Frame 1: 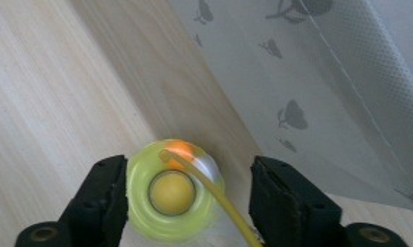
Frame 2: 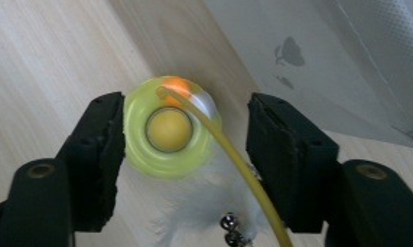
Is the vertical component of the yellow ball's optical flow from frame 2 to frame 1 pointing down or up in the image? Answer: down
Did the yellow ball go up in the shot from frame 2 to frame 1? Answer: no
